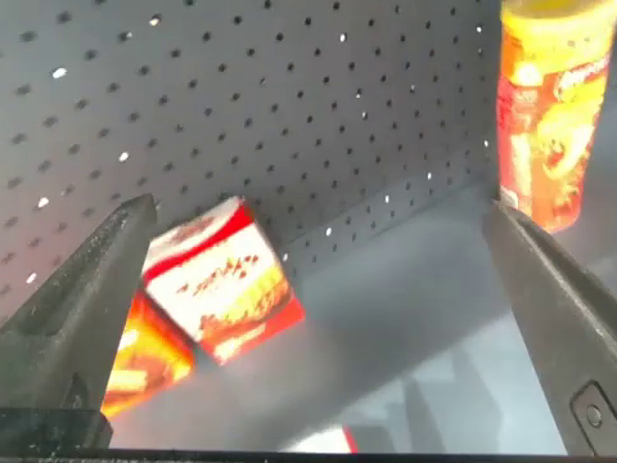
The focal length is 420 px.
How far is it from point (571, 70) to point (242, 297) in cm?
29.9

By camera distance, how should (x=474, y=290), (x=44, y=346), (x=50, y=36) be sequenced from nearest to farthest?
(x=44, y=346)
(x=50, y=36)
(x=474, y=290)

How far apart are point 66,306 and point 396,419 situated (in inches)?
11.93

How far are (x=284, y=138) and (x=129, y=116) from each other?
0.415 ft

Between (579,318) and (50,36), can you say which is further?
(50,36)

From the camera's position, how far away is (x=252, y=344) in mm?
405

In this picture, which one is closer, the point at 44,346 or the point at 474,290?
the point at 44,346

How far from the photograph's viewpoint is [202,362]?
41.2cm

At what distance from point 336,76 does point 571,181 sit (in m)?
0.224

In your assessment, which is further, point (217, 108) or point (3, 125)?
point (217, 108)

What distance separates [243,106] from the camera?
330 millimetres

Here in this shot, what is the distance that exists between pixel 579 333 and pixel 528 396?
277 mm

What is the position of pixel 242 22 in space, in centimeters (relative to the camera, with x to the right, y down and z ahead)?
(-4.7, -14.7, 29.6)

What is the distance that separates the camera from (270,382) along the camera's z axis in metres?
0.378

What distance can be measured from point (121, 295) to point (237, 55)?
0.254m

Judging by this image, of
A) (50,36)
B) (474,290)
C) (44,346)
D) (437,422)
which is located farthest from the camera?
(474,290)

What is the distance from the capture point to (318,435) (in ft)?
1.093

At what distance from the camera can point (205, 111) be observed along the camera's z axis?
31.9cm

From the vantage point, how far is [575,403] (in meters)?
0.085

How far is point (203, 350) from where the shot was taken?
420 millimetres

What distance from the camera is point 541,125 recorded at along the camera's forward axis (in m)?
0.334

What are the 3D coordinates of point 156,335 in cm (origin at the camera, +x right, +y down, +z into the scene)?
(-13.5, 9.2, 36.6)

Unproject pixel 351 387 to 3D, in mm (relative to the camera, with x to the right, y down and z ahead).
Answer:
(36, 131, 354)
